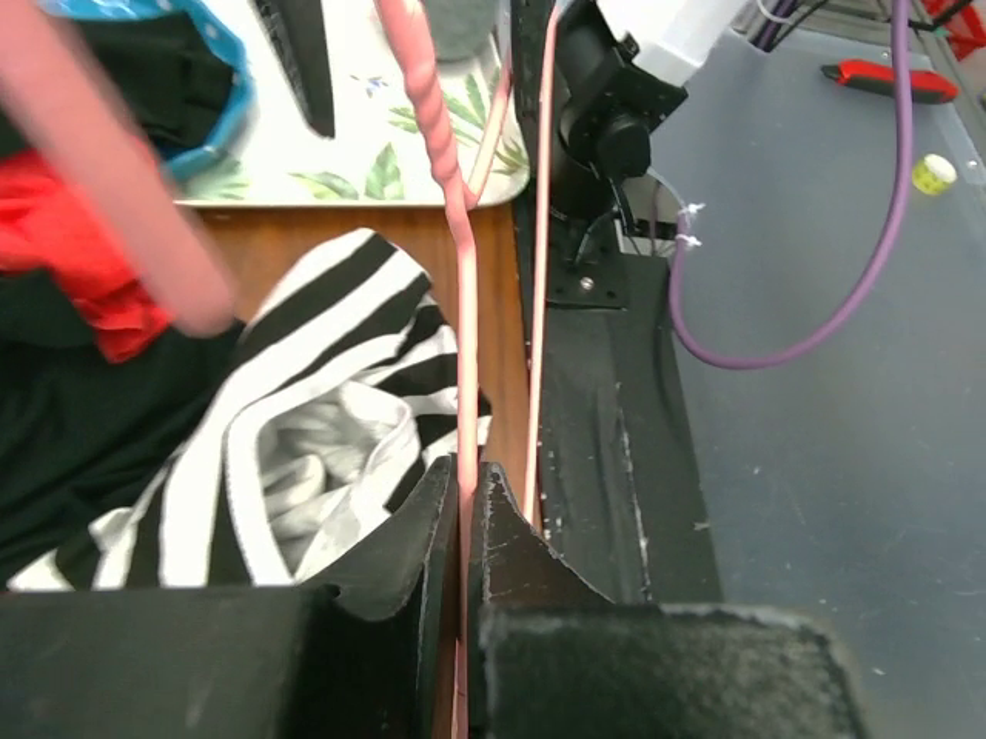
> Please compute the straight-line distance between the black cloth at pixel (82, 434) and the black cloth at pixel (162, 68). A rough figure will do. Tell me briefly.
Close to 10 in.
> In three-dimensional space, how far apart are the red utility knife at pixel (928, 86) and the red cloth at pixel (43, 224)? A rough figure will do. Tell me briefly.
I get 33 in.
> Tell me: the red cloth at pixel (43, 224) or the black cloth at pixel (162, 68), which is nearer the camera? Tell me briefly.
The red cloth is closer.
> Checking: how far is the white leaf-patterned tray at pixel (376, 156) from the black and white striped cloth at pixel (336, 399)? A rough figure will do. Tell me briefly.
~9 in
